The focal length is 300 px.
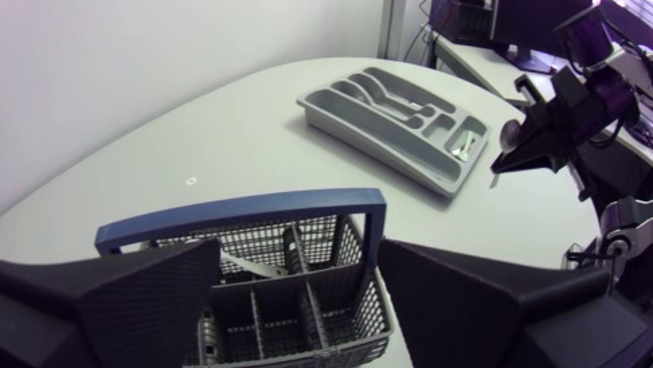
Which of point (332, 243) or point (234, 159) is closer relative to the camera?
point (332, 243)

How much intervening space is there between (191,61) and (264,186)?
412 millimetres

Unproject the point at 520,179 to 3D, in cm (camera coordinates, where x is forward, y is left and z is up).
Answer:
(55.0, -41.1, 0.5)

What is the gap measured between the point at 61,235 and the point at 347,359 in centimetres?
49.9

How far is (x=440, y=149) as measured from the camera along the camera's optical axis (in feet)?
1.76

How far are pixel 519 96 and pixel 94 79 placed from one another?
1.22 metres

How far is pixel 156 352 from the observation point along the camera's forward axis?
60 millimetres

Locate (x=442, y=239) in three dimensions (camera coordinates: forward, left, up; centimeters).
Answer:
(44.0, -17.9, -8.6)

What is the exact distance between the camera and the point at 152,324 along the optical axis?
0.06 meters

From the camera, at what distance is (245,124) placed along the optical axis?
0.63 meters

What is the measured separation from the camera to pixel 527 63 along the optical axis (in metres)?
1.12

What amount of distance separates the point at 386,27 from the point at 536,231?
77.0 cm

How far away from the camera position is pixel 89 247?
371 millimetres

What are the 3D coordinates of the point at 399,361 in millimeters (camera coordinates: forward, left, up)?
(308, -90, -209)

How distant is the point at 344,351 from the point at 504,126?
286mm

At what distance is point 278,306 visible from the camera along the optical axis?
0.29 m

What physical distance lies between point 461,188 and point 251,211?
449mm

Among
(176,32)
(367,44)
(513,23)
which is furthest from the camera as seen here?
(367,44)

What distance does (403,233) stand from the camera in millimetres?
448

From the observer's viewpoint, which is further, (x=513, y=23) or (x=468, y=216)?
(x=513, y=23)

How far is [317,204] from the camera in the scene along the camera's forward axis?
7.54 inches

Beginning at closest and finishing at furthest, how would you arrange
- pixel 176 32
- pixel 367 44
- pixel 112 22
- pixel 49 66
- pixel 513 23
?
pixel 49 66
pixel 112 22
pixel 176 32
pixel 513 23
pixel 367 44

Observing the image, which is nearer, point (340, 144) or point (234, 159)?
point (234, 159)
